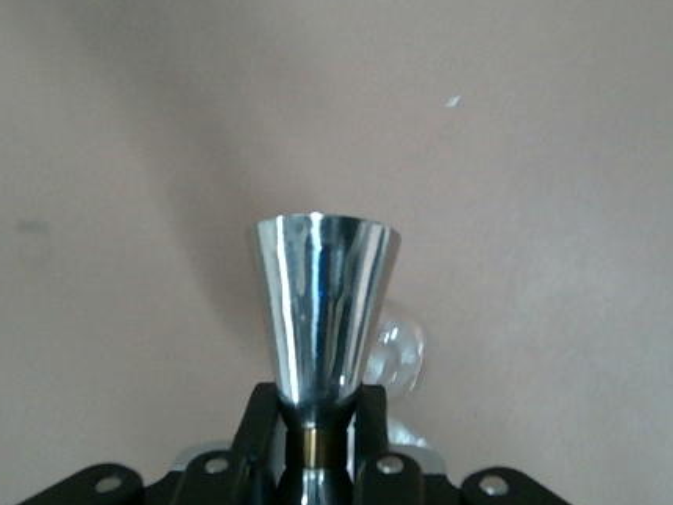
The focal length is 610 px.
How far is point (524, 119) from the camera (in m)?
0.32
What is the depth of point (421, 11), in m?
0.31
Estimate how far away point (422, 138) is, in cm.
32.7
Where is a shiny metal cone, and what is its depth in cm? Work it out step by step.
Location: (325, 264)
Edges: (280, 394), (331, 215)
Size in the image = sqrt((331 - 280)^2 + (394 - 215)^2) = 186 px
Physical size: about 4.6 cm
Distance = focal length * physical size / size in the image = 610 * 4.6 / 186 = 15.1 cm
